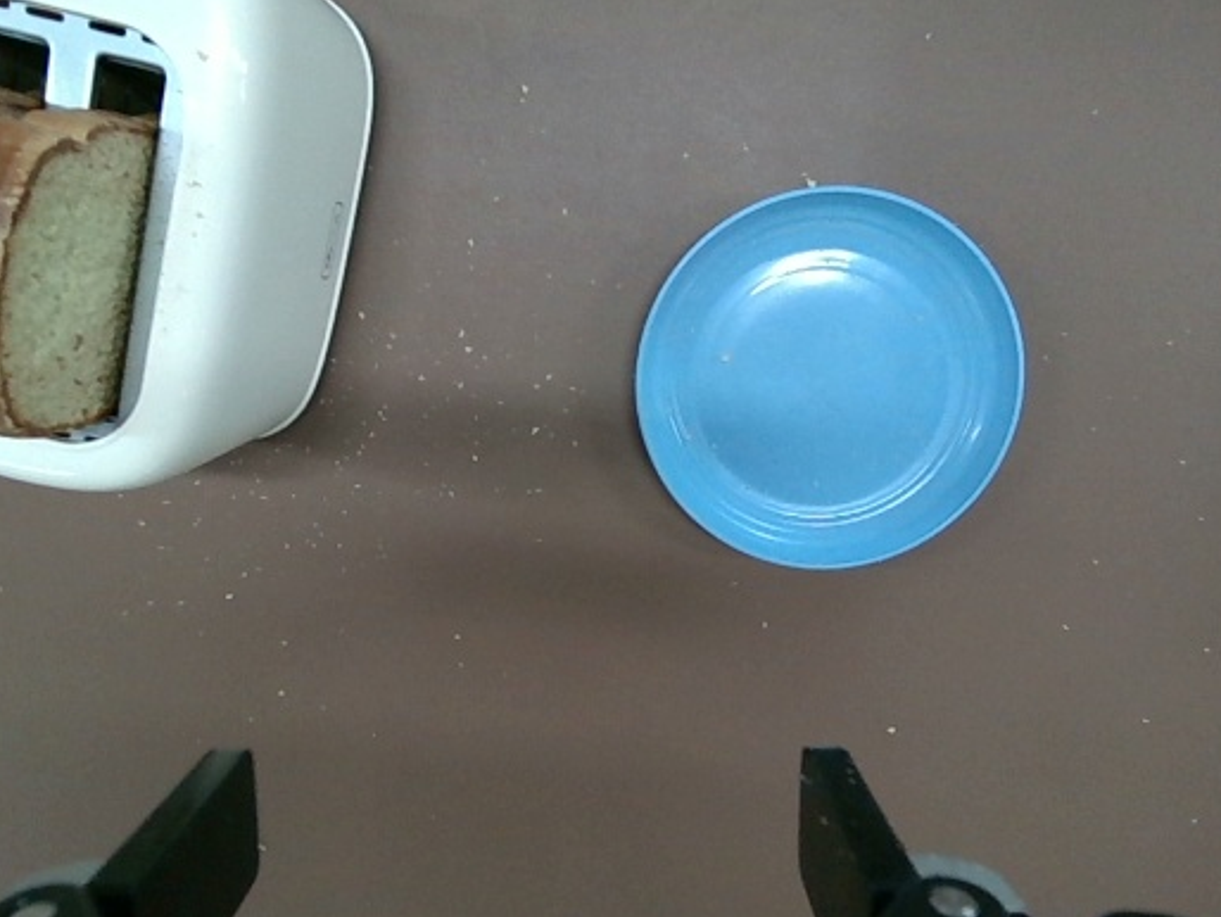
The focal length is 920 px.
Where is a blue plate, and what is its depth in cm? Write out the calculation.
Pixel: (832, 367)
Opposite edges: (637, 377), (1022, 377)
Size in pixels = 1022 - 637 = 385 px
Real size ~ 19.8 cm
Distance = focal length * real size / size in pixels = 920 * 19.8 / 385 = 47.3 cm
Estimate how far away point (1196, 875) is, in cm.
54.9
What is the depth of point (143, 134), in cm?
31.7
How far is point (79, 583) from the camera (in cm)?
51.8
